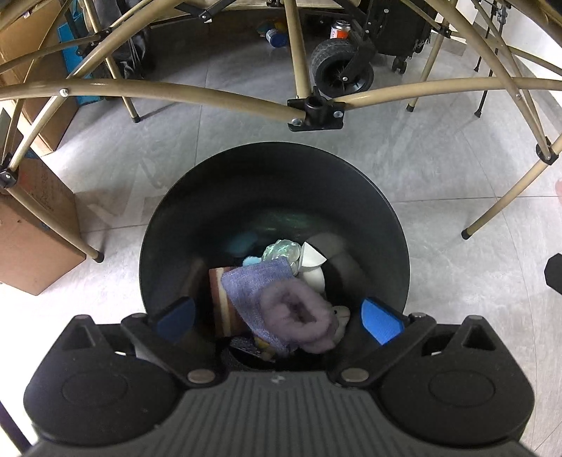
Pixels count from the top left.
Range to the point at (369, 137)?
24.2 inches
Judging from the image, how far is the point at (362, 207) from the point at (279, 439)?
9.2 inches
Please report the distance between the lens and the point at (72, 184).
21.7 inches
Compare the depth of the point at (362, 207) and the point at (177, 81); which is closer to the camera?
the point at (362, 207)
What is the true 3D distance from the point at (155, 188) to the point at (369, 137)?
21.2 inches
